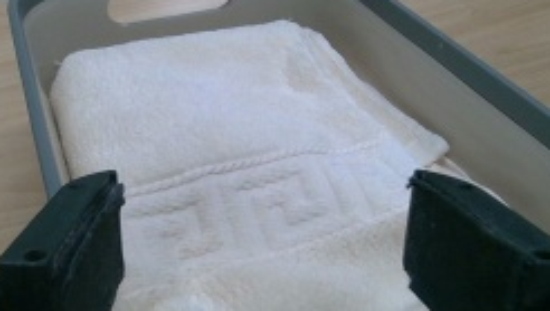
[request] Along the viewing direction, how far away is the towel @ x=244, y=133?
[reply] 0.226 m
[request] Which one is more in the foreground, point x=459, y=41 or point x=264, y=213?
[reply] Point x=264, y=213
[request] Give me the depth of point x=128, y=148.
[reply] 0.205 m
[request] How far into the scene is point x=385, y=209, counting from the camera?
[reply] 0.211 m
[request] Along the optical axis, what's the offset from point x=106, y=184 to point x=77, y=23?
[reply] 0.186 m
[request] Please give distance of the towel @ x=244, y=133 from point x=385, y=209.
[reply] 0.070 m
